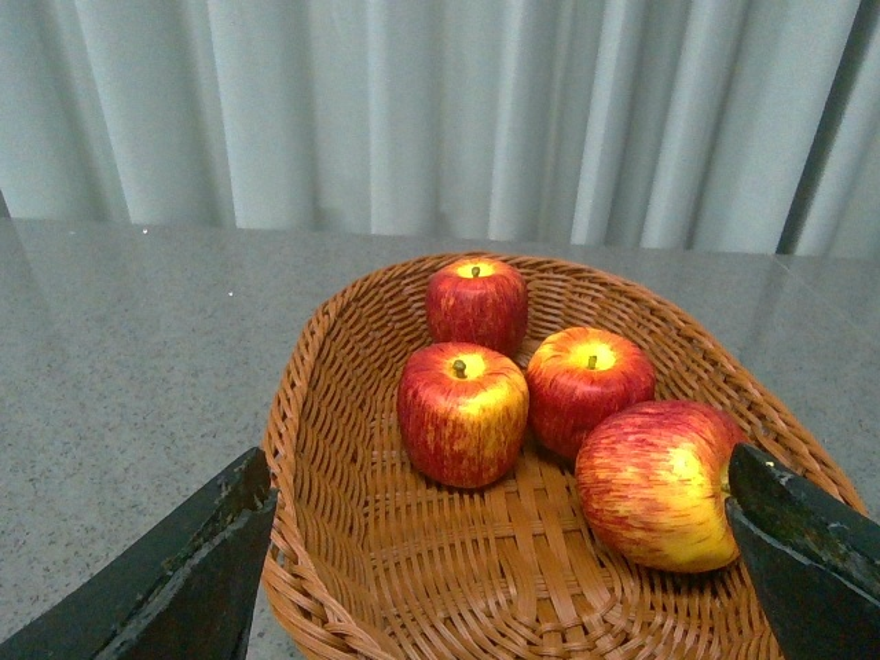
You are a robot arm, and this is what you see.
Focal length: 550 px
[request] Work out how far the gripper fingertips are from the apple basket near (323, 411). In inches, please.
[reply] 7.8
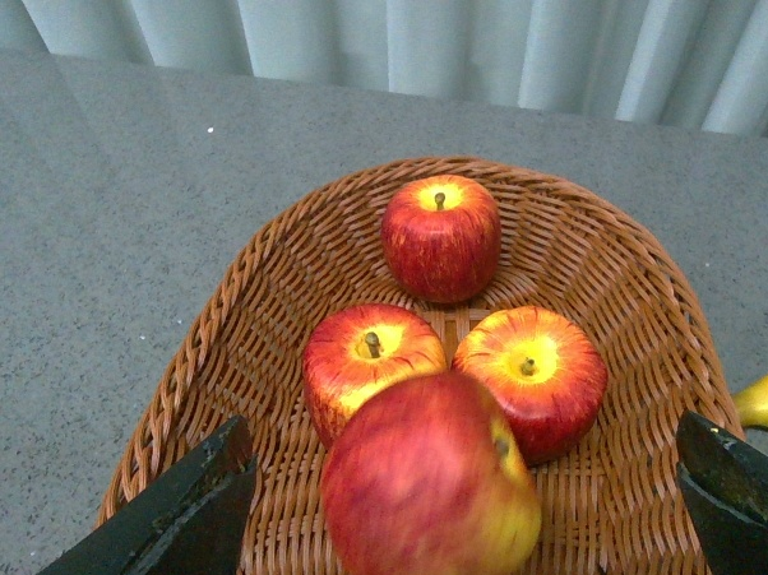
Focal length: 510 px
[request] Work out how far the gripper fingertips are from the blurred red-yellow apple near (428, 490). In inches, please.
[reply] 1.7
